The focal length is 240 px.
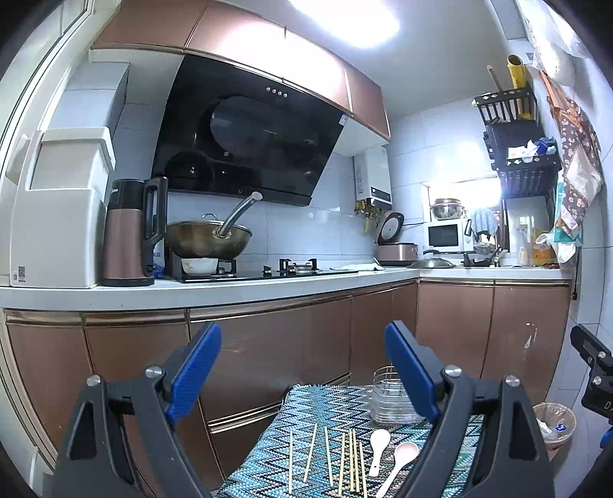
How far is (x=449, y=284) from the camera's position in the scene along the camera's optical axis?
1.060 meters

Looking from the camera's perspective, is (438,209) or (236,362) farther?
(438,209)

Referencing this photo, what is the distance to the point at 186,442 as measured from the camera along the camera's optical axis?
43.0cm

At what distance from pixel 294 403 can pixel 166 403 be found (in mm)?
612

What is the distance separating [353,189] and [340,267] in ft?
2.049

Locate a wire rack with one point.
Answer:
[387, 398]

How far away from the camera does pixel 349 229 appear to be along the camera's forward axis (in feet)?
5.572

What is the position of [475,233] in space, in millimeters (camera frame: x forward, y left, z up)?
(1174, -1072, 149)

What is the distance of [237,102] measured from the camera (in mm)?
774

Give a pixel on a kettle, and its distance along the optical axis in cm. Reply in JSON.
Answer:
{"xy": [130, 234], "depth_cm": 43.8}

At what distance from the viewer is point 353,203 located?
5.672 feet

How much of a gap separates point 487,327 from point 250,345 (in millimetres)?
1107

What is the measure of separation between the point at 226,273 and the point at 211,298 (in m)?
0.329

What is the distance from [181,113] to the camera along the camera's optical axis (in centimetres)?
69.3

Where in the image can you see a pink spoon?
(400,460)

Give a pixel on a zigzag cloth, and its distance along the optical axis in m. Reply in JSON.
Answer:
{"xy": [326, 402], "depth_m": 0.564}

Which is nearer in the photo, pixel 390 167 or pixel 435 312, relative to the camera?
pixel 435 312

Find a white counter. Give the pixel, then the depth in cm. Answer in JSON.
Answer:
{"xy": [230, 287], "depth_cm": 54.4}

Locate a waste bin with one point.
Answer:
[554, 421]

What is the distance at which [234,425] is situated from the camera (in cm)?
52.4

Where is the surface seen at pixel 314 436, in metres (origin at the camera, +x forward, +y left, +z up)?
(0.421, -0.026, -0.406)

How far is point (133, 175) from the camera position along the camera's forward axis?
0.818 m

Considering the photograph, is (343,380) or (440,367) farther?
(343,380)
